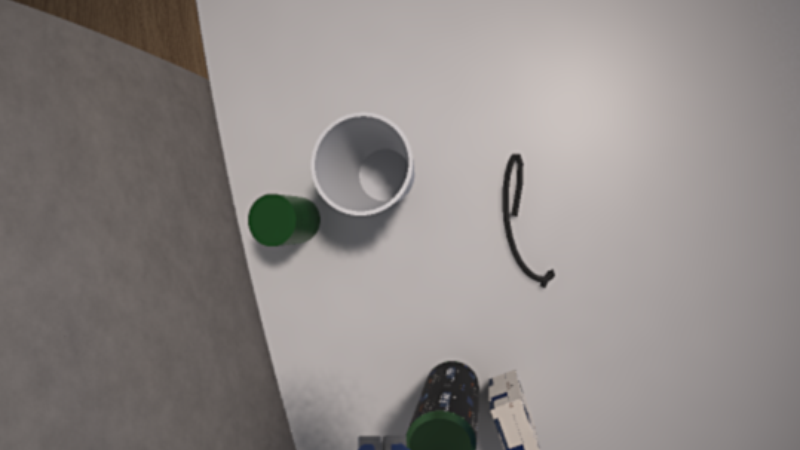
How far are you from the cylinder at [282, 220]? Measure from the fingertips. Around 291mm, I'd say.
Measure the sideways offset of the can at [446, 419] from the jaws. For the can at [446, 419]: 59mm right.
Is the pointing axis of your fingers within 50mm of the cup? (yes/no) yes
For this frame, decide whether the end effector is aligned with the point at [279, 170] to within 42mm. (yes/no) no
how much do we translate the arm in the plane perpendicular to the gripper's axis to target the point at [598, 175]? 222mm right and 35mm up, roughly.
